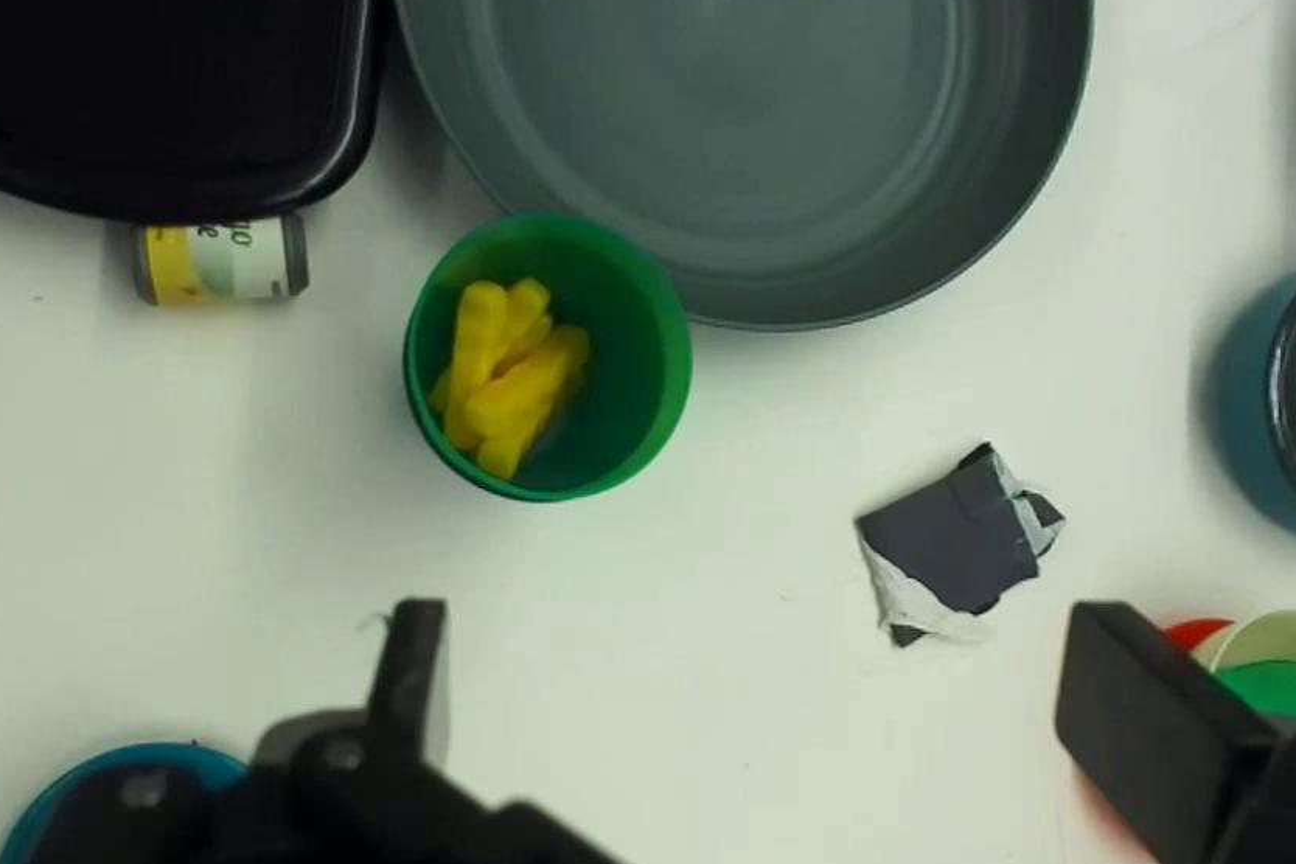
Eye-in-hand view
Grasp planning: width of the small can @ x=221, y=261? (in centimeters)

Around 2.5cm.

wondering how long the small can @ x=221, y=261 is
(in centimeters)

Around 5.2cm.

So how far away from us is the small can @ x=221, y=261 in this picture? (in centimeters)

Around 35.7cm.

